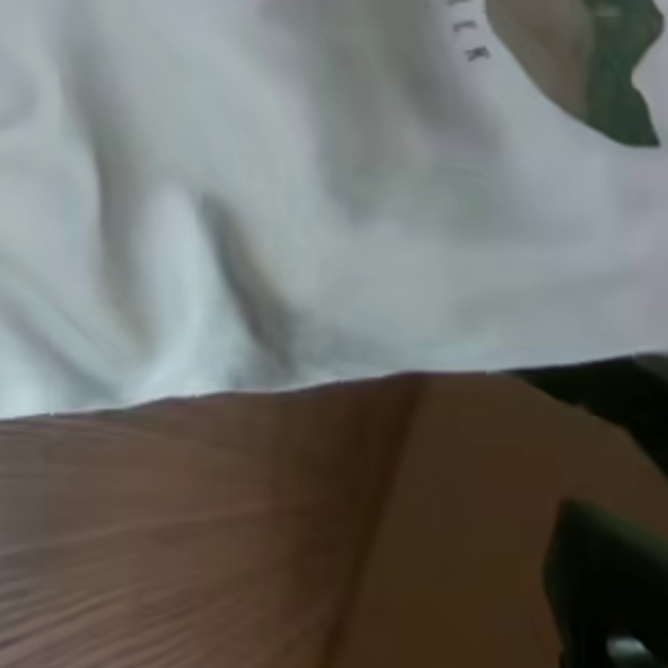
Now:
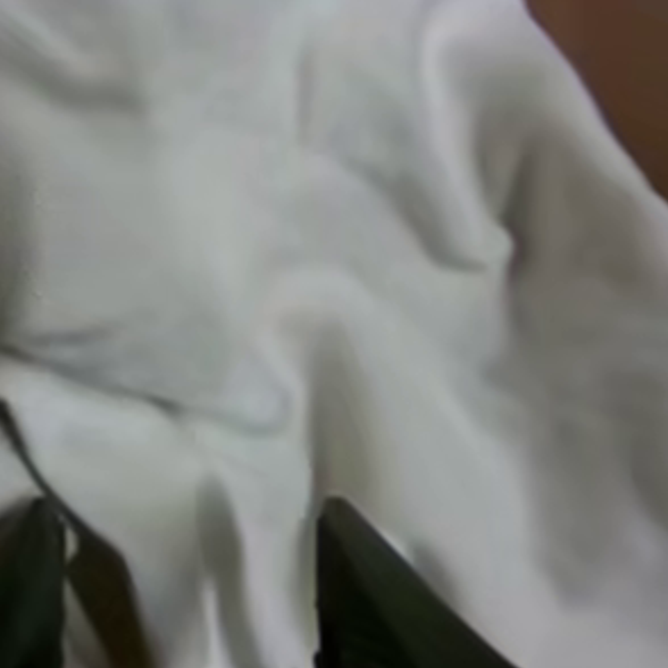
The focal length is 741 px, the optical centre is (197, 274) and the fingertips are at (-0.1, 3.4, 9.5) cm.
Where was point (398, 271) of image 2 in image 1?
out of view
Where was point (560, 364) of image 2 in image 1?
out of view
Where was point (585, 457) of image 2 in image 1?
[356, 74]
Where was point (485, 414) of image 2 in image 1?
[263, 56]
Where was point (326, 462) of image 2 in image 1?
[104, 142]
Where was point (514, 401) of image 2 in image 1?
[289, 33]
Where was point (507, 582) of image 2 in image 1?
[296, 220]
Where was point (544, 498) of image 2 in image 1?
[324, 129]
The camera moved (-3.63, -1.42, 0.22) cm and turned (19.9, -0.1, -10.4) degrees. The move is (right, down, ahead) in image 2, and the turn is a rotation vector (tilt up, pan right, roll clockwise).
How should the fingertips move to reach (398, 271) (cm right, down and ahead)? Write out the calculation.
In image 1: out of view, so can't triangulate
Depth by eye ≈ 13.7 cm
Right of the camera = (x − centre x) × depth / focal length = (398 − 197) × 13.7 / 741 = 3.7 cm
Down from the camera = (y − centre y) × depth / focal length = (271 − 274) × 13.7 / 741 = -0.1 cm
Offset = (right, down, depth) − fingertips = (3.7, -0.1, 13.7) − (-0.1, 3.4, 9.5) = (3.8, -3.5, 4.2) cm
Between the fingers? no
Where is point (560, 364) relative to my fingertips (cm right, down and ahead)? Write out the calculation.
In image 1: out of view, so can't triangulate
Depth by eye ≈ 13.3 cm
Right of the camera = (x − centre x) × depth / focal length = (560 − 197) × 13.3 / 741 = 6.5 cm
Down from the camera = (y − centre y) × depth / focal length = (364 − 274) × 13.3 / 741 = 1.6 cm
Offset = (right, down, depth) − fingertips = (6.5, 1.6, 13.3) − (-0.1, 3.4, 9.5) = (6.6, -1.8, 3.8) cm
Between the fingers? no
